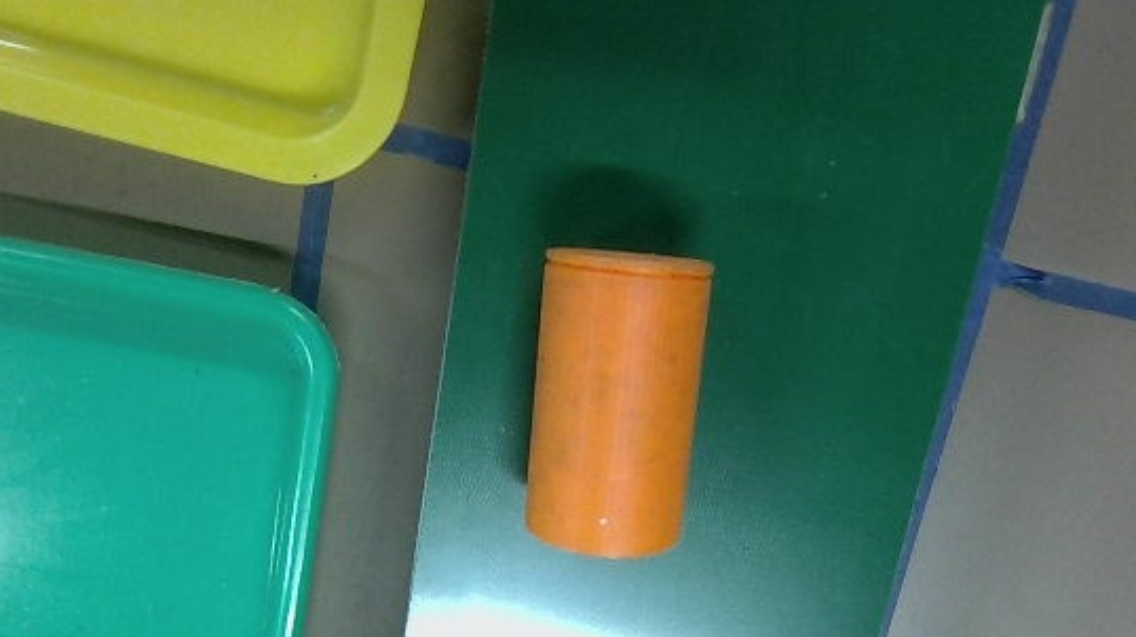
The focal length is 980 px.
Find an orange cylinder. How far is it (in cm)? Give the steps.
Position in the image: (621, 313)
Edge pixels: (595, 555), (630, 254)
Span in pixels = √((630 − 595)² + (555 − 254)²) = 303 px
Actual span ≈ 8.1 cm
Distance = focal length × actual span / span in pixels = 980 × 8.1 / 303 = 26.2 cm
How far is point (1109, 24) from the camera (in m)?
0.329
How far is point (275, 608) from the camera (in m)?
0.358
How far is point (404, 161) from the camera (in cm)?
34.0
